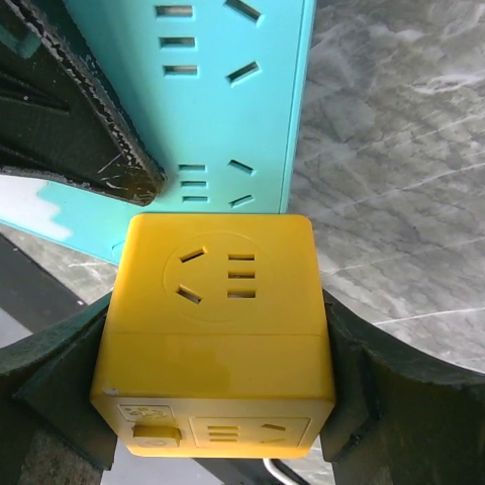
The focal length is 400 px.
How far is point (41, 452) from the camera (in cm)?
7.5
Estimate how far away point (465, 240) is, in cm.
17.6
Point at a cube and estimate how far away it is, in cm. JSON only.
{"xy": [217, 323], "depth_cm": 10.1}
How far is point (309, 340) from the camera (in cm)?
9.8
